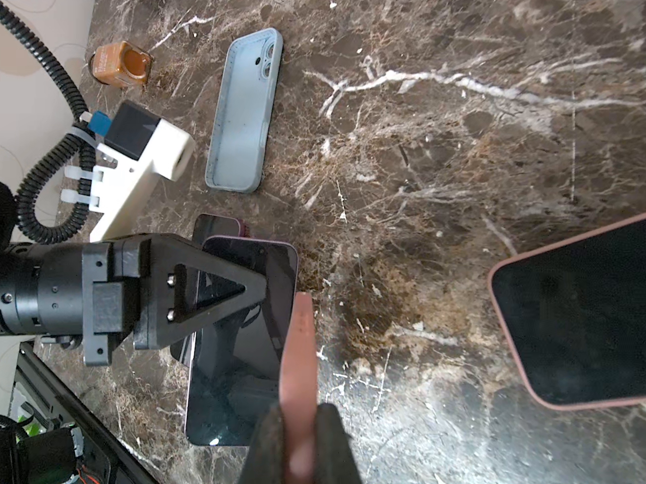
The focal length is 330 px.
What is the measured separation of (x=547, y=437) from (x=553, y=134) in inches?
6.08

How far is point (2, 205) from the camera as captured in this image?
18.3 cm

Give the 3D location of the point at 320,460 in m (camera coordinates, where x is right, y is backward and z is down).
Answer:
(-0.001, -0.073, 0.044)

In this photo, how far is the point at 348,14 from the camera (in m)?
0.279

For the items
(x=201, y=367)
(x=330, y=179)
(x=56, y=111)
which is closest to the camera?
(x=201, y=367)

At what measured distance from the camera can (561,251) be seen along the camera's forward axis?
7.16 inches

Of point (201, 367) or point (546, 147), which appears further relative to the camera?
point (201, 367)

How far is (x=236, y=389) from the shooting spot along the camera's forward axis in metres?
0.245

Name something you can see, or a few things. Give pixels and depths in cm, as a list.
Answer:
- pink-cased phone (634, 299): 16.6 cm

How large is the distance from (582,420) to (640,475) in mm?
27

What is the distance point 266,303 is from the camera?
9.64 inches

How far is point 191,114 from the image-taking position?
38.8cm

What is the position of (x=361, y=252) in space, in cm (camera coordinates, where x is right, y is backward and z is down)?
(2.8, -25.2, 0.7)

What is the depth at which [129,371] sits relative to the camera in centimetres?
40.4

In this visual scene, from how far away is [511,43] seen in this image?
0.212 metres

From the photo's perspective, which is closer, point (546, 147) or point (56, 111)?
point (546, 147)

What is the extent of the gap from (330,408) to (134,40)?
60.1cm

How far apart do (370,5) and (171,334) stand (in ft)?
0.913
